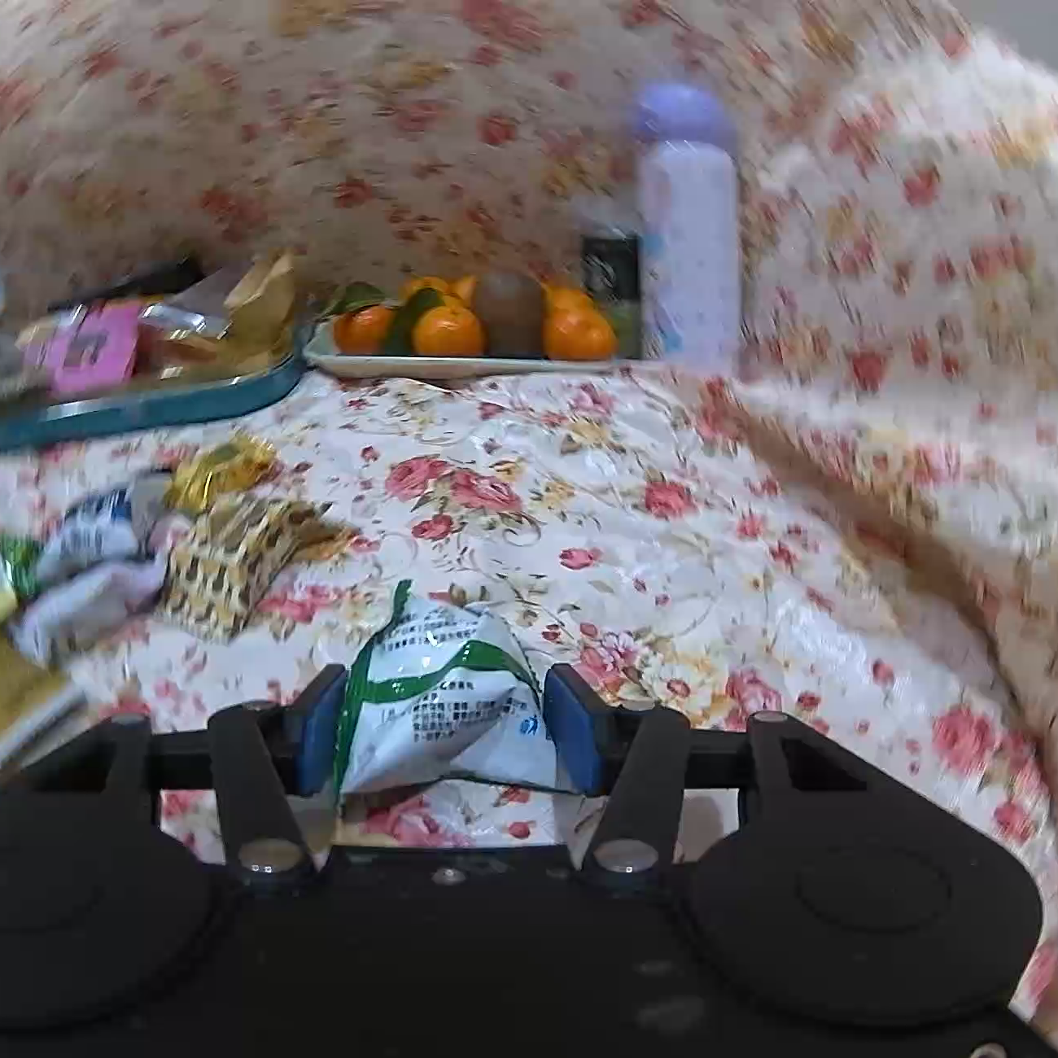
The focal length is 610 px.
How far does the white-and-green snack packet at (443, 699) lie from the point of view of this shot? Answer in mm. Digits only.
120
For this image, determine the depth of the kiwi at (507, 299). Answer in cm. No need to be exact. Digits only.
34
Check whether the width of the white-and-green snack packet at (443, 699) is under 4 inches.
Yes
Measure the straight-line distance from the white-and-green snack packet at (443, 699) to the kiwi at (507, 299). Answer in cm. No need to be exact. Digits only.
29
